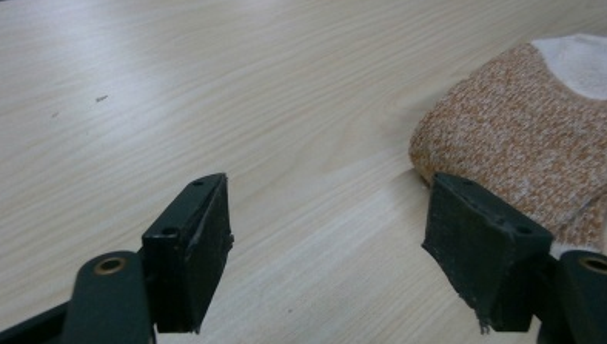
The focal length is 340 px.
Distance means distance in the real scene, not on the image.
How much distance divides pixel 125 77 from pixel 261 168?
0.142 metres

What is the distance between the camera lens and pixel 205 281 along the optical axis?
79 millimetres

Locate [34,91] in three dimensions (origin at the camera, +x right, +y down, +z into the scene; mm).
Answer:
(-199, -59, 245)

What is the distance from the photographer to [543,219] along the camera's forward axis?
159 mm

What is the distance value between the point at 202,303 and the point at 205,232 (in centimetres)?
1.6

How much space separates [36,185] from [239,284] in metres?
0.138

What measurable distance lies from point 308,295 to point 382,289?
0.126ft

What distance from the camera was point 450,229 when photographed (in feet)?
0.285

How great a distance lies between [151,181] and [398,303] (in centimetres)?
15.7

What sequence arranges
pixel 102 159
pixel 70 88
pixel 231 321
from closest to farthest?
pixel 231 321
pixel 102 159
pixel 70 88

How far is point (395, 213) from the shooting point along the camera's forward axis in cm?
20.1

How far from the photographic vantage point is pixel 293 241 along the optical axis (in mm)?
185

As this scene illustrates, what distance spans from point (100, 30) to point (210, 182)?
294mm

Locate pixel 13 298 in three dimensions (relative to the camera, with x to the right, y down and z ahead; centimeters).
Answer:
(-13.8, 6.0, 15.7)

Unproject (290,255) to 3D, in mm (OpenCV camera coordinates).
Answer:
(-7, 45, 180)

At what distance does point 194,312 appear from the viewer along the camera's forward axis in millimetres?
72

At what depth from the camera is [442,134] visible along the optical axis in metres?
0.191

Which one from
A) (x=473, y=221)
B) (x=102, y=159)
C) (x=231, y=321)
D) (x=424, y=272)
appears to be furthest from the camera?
(x=102, y=159)

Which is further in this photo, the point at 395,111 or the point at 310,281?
the point at 395,111

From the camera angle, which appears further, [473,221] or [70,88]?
[70,88]

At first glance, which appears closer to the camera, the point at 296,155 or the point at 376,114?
the point at 296,155

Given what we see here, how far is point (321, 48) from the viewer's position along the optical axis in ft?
0.999

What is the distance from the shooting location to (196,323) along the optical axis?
7.2 centimetres
